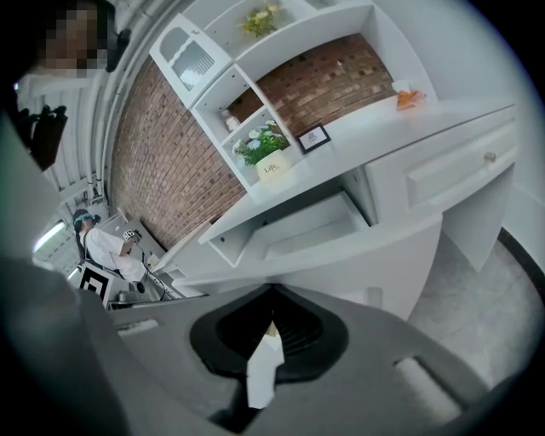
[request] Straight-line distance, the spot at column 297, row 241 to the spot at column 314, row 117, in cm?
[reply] 71.5 centimeters
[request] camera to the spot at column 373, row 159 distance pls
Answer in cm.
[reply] 13.9 centimeters
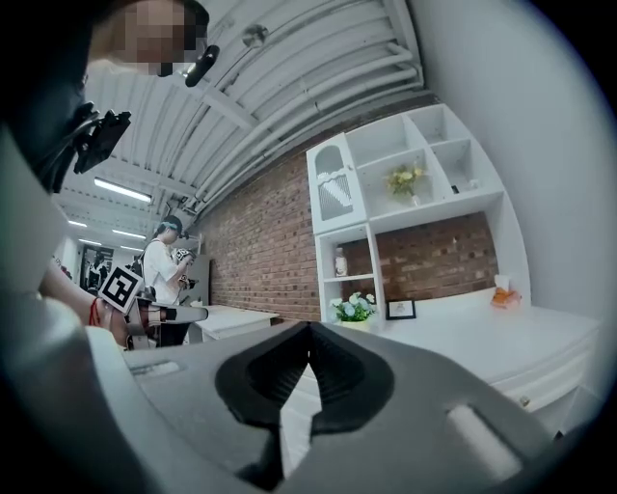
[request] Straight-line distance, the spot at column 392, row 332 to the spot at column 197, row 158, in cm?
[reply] 305.1 centimeters
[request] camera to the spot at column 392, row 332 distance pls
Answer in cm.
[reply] 51.6 centimeters
